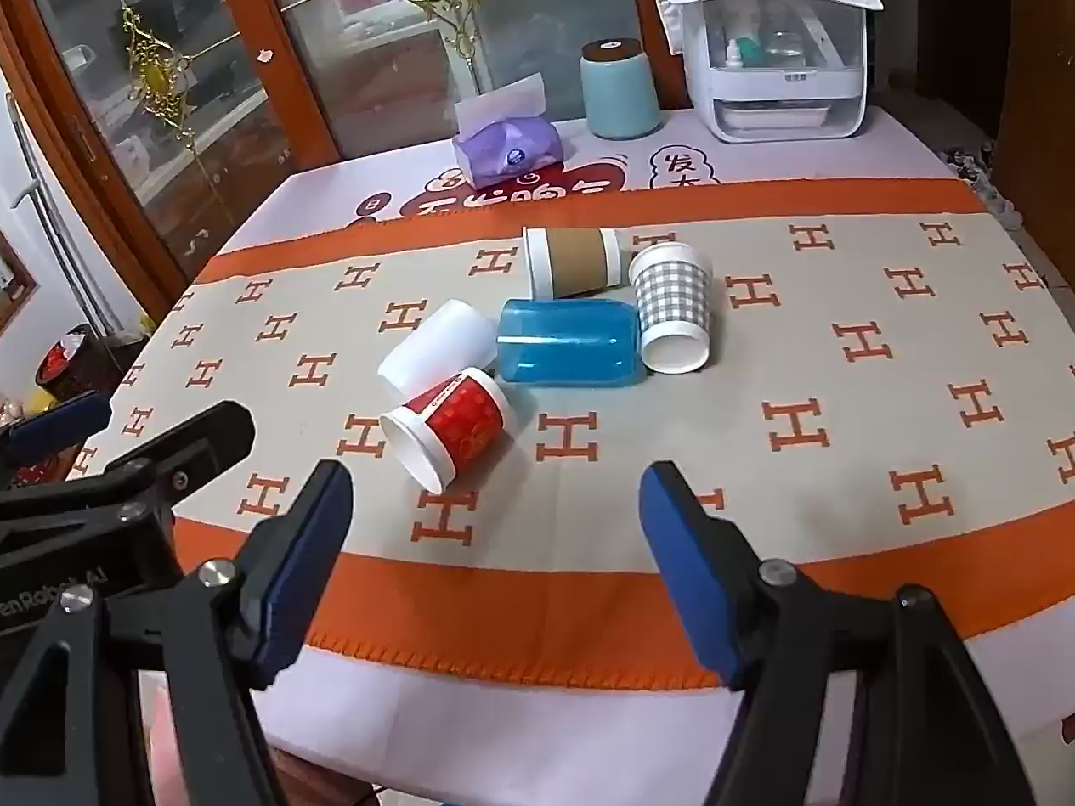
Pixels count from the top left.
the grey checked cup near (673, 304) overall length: 105 mm.
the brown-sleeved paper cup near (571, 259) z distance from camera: 453 mm.
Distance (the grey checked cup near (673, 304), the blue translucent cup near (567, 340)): 84 mm.
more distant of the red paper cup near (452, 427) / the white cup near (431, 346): The white cup.
